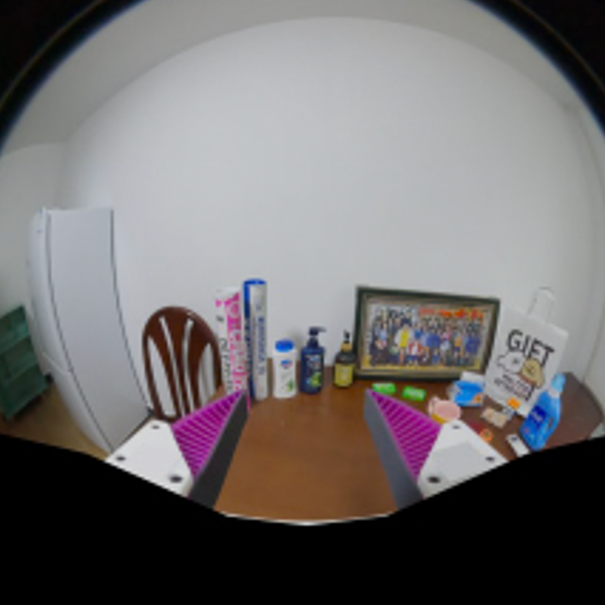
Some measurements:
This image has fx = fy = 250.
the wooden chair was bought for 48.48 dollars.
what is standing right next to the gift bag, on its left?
a framed group photo is standing just left of the gift bag.
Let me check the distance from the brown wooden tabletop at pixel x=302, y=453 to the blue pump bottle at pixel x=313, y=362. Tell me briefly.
Just about 0.306 m.
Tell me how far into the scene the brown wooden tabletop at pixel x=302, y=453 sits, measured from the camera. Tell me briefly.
It's 0.575 m away.
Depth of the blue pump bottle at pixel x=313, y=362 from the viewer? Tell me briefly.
About 0.797 m from the camera.
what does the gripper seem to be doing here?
it's open over the table, maybe about to pick something up, but the exact task isn't clear.
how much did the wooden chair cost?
the wooden chair cost 48.48 dollars.
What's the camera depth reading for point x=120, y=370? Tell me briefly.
Estimated at 1.179 m.
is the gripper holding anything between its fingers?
no, there's nothing between its fingers.
